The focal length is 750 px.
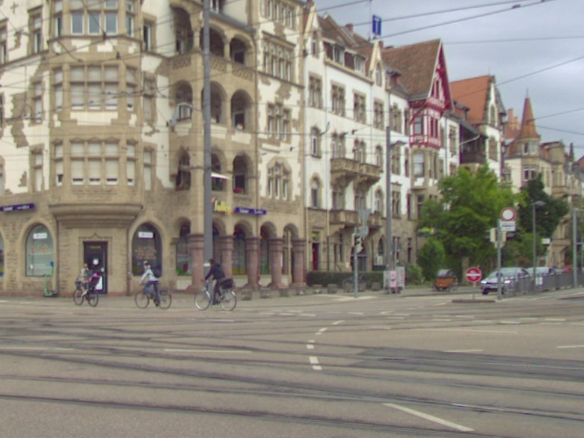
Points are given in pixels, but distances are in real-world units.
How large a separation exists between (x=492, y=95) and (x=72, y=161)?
59.7 m

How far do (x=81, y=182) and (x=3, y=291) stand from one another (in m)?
8.56

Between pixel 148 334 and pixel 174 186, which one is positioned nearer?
pixel 148 334

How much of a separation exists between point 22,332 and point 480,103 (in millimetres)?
72895

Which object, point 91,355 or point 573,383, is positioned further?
point 91,355

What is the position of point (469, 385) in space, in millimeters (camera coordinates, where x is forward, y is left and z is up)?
(9853, -2159, -2026)

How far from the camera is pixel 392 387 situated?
938 centimetres

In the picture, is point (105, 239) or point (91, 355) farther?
point (105, 239)

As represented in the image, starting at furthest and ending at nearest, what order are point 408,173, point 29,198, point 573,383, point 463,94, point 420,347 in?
point 463,94 > point 408,173 > point 29,198 > point 420,347 > point 573,383

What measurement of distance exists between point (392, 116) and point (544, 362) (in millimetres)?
54491

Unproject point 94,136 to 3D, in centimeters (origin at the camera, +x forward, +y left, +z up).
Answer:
(3547, 954, 396)

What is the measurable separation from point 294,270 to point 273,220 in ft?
25.3

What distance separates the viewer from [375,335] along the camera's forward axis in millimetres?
17215

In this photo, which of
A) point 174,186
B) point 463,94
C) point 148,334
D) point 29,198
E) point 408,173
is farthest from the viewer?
point 463,94

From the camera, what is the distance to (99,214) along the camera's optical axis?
35.3 m

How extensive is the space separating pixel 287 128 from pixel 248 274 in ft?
31.4

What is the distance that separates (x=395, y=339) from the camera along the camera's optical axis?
1590 cm

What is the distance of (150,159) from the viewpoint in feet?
128

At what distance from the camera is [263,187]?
145 feet

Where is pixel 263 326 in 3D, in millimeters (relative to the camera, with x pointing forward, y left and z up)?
(19718, 763, -2737)

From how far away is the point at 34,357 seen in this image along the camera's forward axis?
1212cm

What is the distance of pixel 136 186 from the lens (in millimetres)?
36448

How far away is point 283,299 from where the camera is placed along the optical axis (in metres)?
37.0
